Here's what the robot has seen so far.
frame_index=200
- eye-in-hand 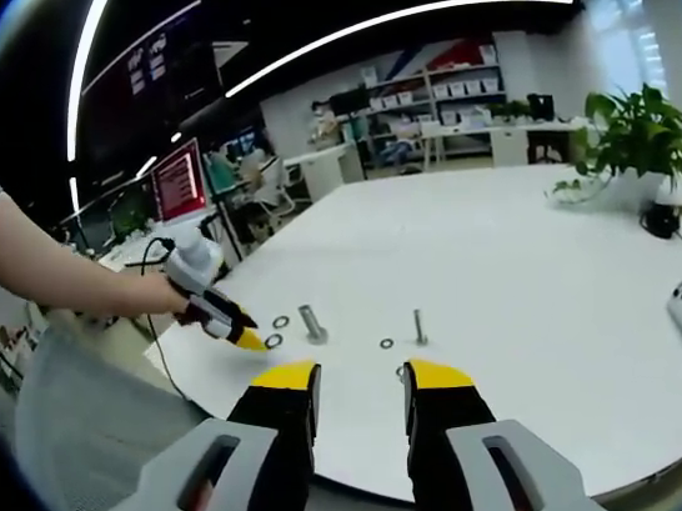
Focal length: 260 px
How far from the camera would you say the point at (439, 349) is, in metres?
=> Its depth is about 0.33 m.
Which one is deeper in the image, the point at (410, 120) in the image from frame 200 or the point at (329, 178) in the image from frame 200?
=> Looks like the point at (410, 120) in the image from frame 200.
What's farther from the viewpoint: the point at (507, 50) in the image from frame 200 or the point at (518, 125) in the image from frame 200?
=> The point at (507, 50) in the image from frame 200 is the farther one.
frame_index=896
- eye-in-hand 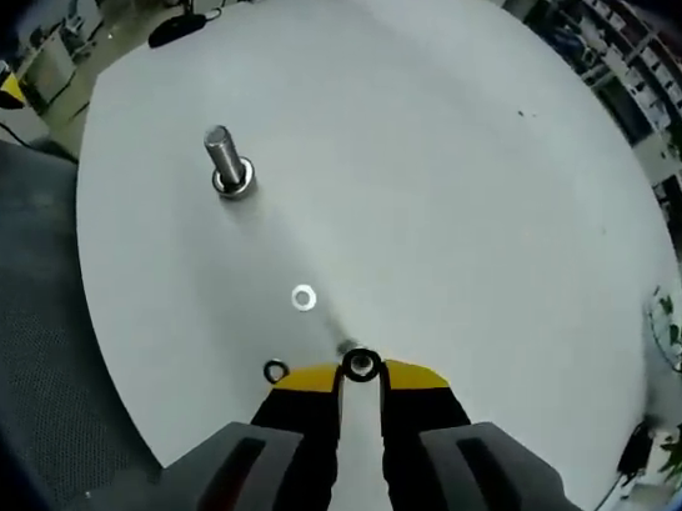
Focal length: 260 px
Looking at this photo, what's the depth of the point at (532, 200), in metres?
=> It's roughly 0.24 m from the lens.
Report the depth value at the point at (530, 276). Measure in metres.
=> The camera is 0.22 m from the point at (530, 276).
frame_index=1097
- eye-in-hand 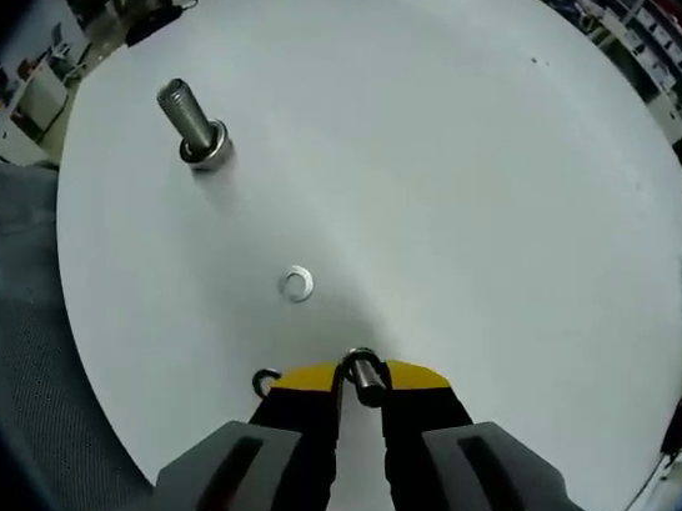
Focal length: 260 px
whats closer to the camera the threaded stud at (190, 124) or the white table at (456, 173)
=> The threaded stud is closer.
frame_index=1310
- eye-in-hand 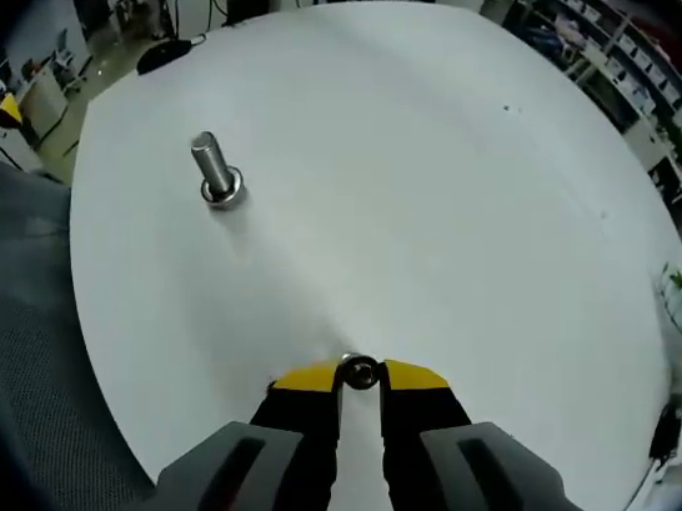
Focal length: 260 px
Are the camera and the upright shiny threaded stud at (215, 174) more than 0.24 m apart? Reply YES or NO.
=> NO.
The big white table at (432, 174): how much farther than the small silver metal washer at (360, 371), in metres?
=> Approximately 0.11 m.
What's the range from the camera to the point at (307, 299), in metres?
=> 0.18 m.
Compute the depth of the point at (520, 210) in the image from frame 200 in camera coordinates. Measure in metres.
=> It's 0.58 m away.
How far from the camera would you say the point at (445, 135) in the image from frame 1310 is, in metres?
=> About 0.25 m from the camera.
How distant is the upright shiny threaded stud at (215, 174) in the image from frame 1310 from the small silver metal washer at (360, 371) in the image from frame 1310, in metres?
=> roughly 0.16 m
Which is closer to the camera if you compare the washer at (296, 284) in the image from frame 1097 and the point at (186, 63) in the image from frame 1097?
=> The washer at (296, 284) in the image from frame 1097 is nearer.
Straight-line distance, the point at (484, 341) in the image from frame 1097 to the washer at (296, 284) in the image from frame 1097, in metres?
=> 0.12 m or so.
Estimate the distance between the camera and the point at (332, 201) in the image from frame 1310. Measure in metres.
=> It's about 0.21 m away.
